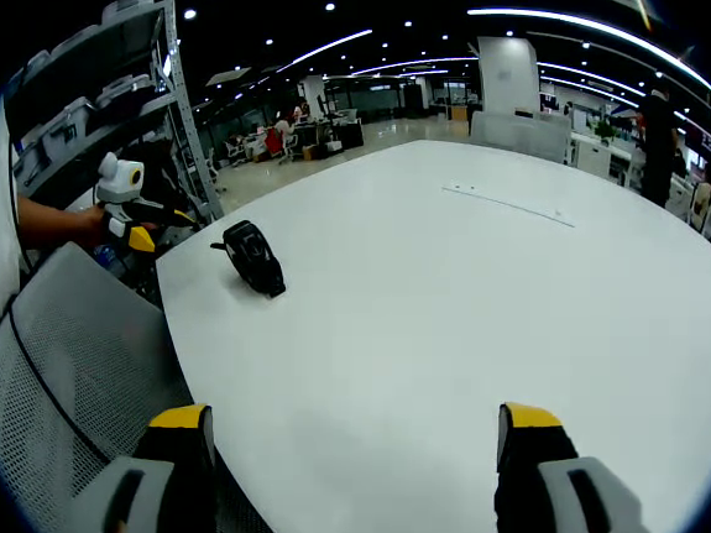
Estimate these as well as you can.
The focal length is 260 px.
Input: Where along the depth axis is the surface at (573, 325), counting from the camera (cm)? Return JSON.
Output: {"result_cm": 20.0}
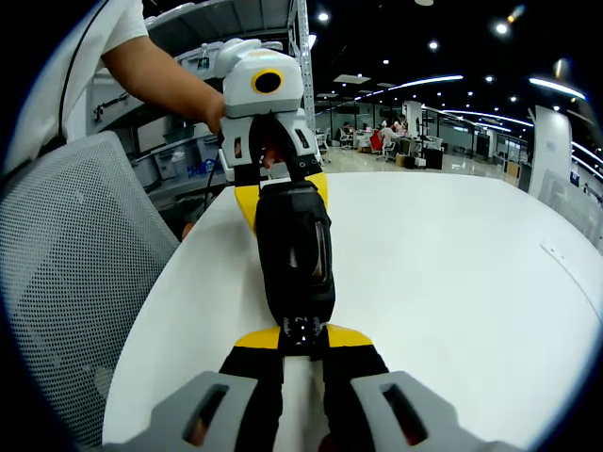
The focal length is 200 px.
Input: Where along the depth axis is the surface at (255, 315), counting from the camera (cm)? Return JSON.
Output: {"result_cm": 13.8}
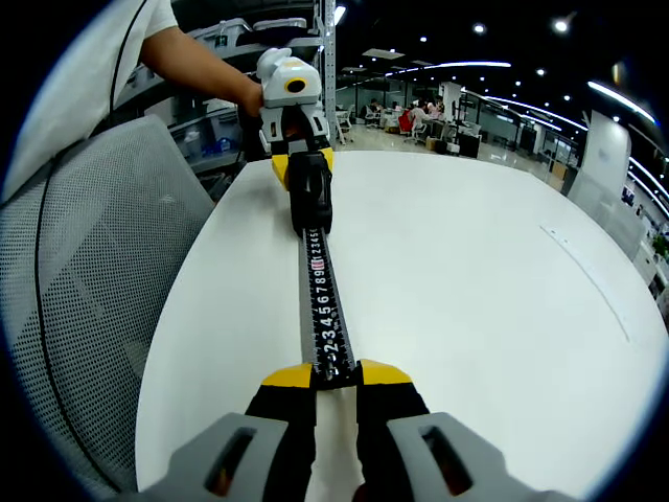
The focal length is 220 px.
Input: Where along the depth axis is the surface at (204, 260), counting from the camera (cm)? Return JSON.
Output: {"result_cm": 21.5}
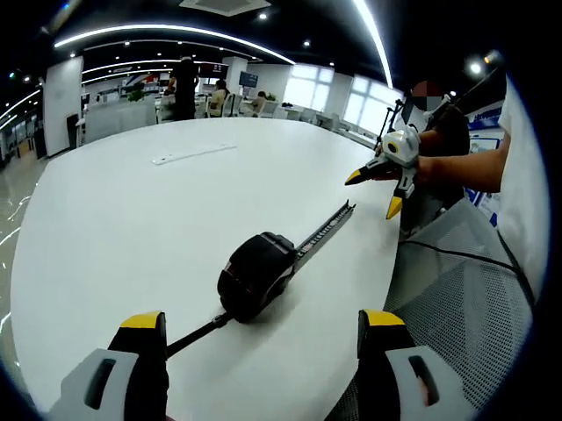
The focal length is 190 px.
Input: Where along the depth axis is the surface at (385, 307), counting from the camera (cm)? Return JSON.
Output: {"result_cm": 23.6}
